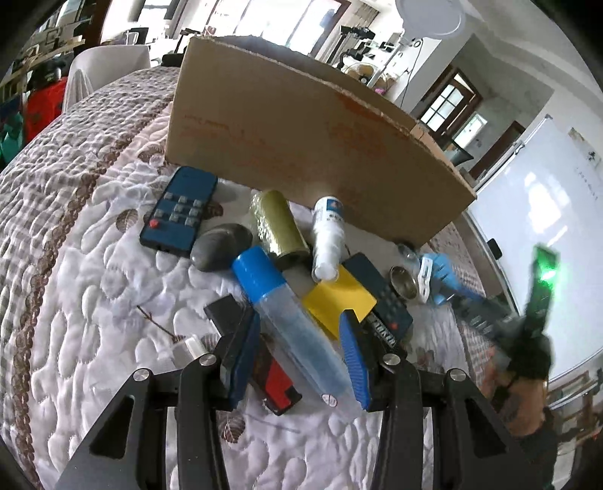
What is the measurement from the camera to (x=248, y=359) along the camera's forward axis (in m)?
0.085

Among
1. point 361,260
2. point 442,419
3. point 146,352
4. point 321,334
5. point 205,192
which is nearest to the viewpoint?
point 442,419

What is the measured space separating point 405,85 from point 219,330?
2.863m

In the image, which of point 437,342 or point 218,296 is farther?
point 437,342

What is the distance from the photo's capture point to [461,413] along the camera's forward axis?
4.5 centimetres

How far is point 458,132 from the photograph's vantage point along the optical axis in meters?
2.854

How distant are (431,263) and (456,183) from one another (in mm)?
104

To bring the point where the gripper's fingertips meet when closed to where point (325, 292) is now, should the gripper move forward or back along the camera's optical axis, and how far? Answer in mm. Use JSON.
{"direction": "forward", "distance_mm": 36}

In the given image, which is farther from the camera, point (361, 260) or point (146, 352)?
point (361, 260)

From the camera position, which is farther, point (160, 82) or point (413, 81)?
point (413, 81)

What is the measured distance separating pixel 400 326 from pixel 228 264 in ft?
0.512

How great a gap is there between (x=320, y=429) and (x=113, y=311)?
14.9 centimetres

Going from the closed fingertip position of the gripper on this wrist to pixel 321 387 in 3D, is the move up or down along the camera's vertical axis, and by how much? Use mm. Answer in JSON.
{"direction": "down", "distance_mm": 48}

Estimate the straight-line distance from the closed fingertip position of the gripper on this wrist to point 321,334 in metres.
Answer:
0.021

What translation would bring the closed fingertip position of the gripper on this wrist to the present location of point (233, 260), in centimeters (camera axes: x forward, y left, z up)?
(2.1, 4.3, 3.2)

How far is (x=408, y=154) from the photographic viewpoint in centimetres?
17.5

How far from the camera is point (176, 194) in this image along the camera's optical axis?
16.1cm

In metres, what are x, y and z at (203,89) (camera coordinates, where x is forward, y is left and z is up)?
(0.132, 0.072, 0.128)

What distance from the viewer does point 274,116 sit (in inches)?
6.12

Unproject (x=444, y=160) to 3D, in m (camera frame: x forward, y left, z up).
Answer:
(0.266, -0.212, 0.140)

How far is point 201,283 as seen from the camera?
0.144 metres

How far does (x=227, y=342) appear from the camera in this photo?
0.085 metres

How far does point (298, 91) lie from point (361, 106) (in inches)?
1.92

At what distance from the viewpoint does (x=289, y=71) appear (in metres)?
0.124

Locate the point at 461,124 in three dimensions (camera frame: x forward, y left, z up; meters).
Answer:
(2.715, -2.770, 2.252)

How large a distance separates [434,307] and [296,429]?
0.724 ft

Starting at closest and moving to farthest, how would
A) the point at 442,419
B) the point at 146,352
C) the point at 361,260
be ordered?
the point at 442,419 < the point at 146,352 < the point at 361,260
